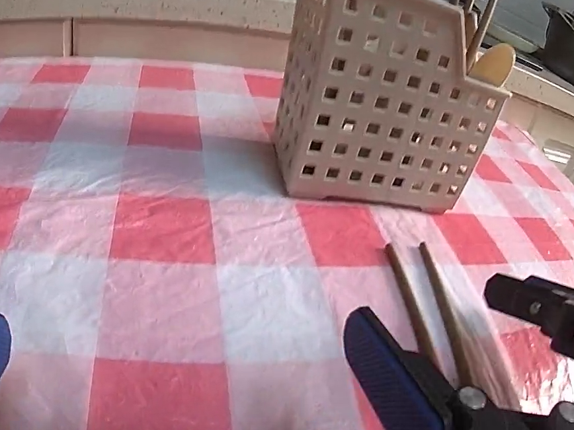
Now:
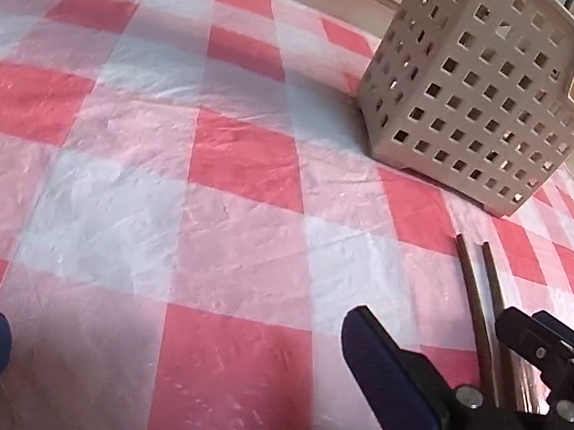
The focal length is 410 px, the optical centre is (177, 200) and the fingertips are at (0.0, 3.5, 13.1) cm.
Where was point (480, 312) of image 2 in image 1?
[417, 312]
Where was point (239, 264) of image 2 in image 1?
[155, 318]
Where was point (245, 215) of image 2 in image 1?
[160, 276]
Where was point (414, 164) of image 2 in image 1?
[332, 191]
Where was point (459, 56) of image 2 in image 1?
[337, 82]
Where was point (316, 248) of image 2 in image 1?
[228, 292]
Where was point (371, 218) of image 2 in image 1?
[287, 253]
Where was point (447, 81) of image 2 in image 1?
[333, 108]
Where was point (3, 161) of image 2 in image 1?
out of view
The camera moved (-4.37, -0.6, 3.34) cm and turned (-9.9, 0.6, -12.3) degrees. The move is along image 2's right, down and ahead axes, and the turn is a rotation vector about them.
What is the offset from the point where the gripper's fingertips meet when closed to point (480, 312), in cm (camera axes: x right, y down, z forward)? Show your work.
In image 1: (417, 312)
Lens distortion: too large to triangulate
Estimated depth ≈ 16.5 cm
Right of the camera ≈ 15.8 cm
Down from the camera ≈ 5.9 cm
From the fingertips = (right, down, depth) − fingertips = (15.8, 5.9, 16.5) − (0.0, 3.5, 13.1) = (15.8, 2.4, 3.4) cm
Between the fingers? no
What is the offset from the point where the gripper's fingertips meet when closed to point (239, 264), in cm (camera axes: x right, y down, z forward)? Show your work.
In image 1: (155, 318)
Lens distortion: small
Without the rotation = (155, 318) rotated by (9.9, -0.6, 12.3) degrees = (135, 237)
Parallax in x = 135 − 239 = -104 px
Pixels from centre = 135 − 177 = -42 px
Depth = (focal length × move right − pixels from centre × move ahead) / parallax = (410 × (-4.37) − (-42) × 3.34) / (-104) = (-1791.7 − (-140.28)) / (-104) = -1651.42 / (-104) = 15.9 cm
Right of the camera = (x − centre x) × depth / focal length = (239 − 177) × 15.9 / 410 = 2.4 cm
Down from the camera = (y − centre y) × depth / focal length = (264 − 200) × 15.9 / 410 = 2.5 cm
From the fingertips = (right, down, depth) − fingertips = (2.4, 2.5, 15.9) − (0.0, 3.5, 13.1) = (2.4, -1.0, 2.8) cm
Between the fingers? no
